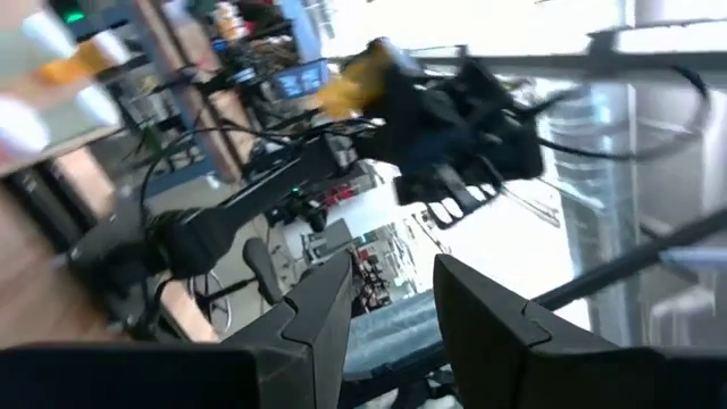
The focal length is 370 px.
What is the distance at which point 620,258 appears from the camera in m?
0.648

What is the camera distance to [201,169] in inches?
58.14

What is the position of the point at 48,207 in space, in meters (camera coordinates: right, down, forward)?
(-0.376, 0.000, 0.431)

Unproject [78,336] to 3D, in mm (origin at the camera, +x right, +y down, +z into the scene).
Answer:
(-325, 147, 412)

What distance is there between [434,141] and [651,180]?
2.903 metres

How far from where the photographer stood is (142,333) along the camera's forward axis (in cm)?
49.6

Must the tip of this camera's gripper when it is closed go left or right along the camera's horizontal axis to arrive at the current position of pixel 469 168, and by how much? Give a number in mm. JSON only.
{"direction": "right", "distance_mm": 90}

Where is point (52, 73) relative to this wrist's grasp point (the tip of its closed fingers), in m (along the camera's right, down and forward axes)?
(-0.274, -0.132, 0.198)

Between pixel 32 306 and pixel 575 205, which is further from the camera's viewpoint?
pixel 575 205

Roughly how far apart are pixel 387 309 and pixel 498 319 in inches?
139.56

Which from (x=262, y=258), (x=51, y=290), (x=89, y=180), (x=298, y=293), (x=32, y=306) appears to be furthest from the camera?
(x=262, y=258)

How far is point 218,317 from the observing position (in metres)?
2.529

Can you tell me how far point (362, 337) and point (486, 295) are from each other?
11.146ft

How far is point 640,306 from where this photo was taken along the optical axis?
2.767m

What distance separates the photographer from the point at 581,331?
6.4 cm

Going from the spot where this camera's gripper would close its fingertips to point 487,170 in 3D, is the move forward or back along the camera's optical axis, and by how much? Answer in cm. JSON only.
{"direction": "forward", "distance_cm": 24.1}

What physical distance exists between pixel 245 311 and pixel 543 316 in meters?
3.294

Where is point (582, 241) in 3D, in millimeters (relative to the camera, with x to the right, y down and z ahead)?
(1839, 289, 3109)

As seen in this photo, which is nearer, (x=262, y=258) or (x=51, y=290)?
(x=51, y=290)

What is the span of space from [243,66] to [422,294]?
269.0 cm

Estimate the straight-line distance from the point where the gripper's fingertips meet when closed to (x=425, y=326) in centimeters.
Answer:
310.4

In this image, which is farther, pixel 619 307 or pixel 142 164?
pixel 619 307

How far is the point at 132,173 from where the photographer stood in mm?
2228

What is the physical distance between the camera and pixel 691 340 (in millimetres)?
2327

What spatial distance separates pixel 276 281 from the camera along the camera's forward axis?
2415 millimetres

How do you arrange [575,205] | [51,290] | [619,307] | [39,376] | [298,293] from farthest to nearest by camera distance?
[575,205]
[619,307]
[51,290]
[298,293]
[39,376]

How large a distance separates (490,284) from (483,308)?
0.041ft
